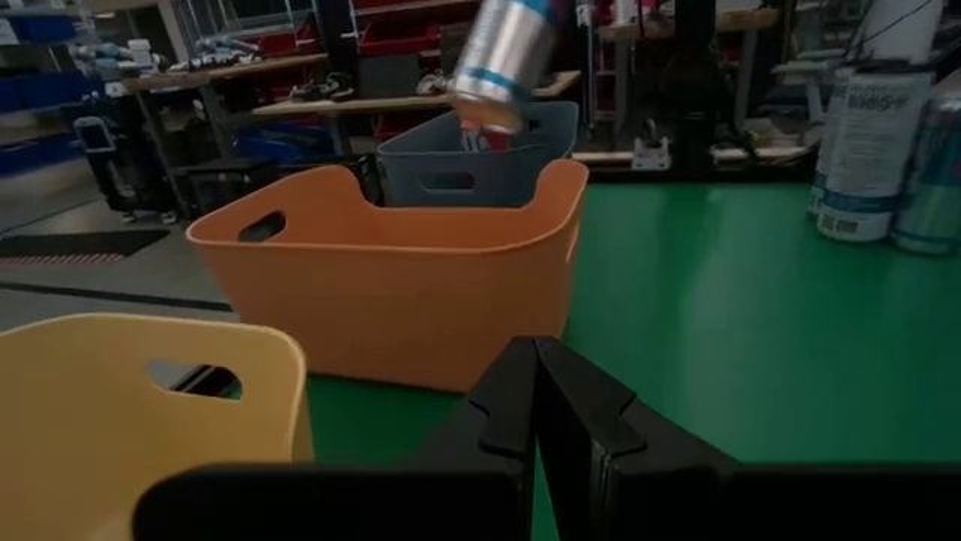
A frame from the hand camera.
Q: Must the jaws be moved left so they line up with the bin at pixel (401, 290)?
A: yes
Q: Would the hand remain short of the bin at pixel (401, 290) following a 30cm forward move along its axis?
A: no
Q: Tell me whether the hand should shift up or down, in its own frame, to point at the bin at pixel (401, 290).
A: down
